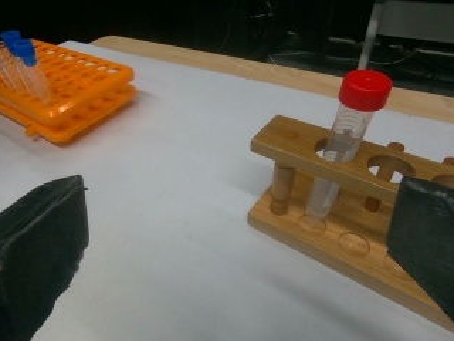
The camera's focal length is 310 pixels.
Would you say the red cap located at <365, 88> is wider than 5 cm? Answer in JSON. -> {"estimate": false}
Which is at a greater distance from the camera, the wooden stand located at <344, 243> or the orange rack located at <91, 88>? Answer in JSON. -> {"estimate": "orange rack"}
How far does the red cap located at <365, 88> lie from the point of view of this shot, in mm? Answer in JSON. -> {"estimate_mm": 135}
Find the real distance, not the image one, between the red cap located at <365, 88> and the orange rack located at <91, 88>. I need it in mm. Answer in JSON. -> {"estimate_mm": 291}
